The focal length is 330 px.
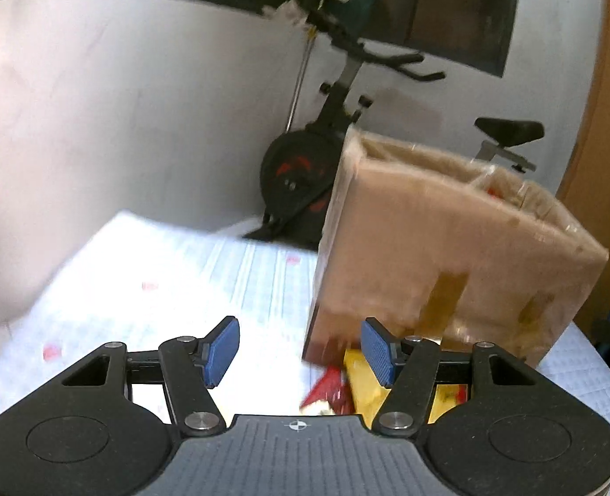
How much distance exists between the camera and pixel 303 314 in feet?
1.315

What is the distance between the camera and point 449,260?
10.01 inches

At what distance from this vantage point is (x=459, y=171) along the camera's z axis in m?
0.402

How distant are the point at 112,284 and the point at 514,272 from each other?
449mm

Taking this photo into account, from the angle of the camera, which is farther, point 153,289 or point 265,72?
point 265,72

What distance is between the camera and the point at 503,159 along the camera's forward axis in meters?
1.020

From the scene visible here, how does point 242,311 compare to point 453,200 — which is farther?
point 242,311

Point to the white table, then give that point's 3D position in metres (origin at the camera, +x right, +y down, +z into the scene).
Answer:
(173, 282), at (-0.171, 0.045, 0.403)

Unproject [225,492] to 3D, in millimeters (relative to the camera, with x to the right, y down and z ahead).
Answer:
(-12, 39, 41)

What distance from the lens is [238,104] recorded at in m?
1.256

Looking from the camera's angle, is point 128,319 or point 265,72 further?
point 265,72

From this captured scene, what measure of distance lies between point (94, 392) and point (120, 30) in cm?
107.2

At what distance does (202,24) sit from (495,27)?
1.159 m

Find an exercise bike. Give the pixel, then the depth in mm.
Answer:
(327, 154), 1226 mm

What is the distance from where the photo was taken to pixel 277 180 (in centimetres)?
140.6

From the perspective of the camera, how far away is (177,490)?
0.129 feet

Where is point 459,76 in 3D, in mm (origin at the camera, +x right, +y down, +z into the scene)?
(628, -687, 1094)

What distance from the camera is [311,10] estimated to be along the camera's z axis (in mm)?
1024

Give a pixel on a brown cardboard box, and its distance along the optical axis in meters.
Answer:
(446,255), 0.253 meters

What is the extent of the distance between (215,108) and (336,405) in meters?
1.186
